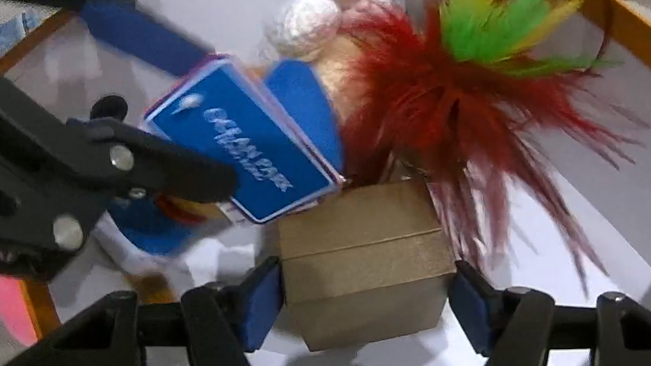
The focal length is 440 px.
(1) The small cardboard carton at pixel (368, 264) is how far from the camera (cm)?
Solution: 13.3 cm.
(2) Check whether the width of the small cardboard carton at pixel (368, 264) is under 9 cm. Answer yes or no.
Solution: Yes.
